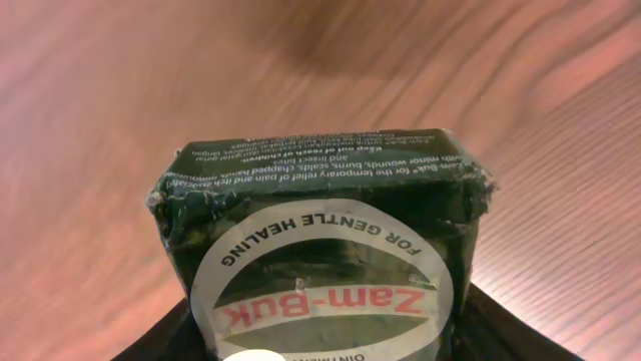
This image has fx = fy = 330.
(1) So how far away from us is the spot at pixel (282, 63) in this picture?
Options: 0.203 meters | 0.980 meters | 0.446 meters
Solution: 0.203 meters
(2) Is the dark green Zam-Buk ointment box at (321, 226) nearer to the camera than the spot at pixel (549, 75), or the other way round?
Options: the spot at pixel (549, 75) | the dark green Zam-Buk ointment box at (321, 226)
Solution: the dark green Zam-Buk ointment box at (321, 226)
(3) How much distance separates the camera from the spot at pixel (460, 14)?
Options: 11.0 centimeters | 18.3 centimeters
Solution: 18.3 centimeters
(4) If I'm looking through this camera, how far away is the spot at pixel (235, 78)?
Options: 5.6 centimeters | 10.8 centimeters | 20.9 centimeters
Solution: 20.9 centimeters
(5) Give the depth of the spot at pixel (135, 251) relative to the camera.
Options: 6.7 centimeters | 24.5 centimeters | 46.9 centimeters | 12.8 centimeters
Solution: 24.5 centimeters
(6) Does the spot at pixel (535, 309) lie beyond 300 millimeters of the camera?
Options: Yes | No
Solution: No
